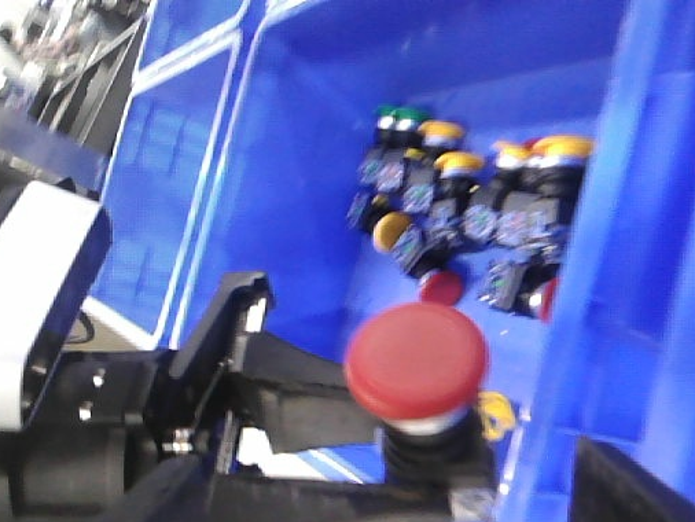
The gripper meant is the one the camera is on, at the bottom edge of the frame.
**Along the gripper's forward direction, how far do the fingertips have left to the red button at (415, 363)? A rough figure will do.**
Roughly 5 centimeters.

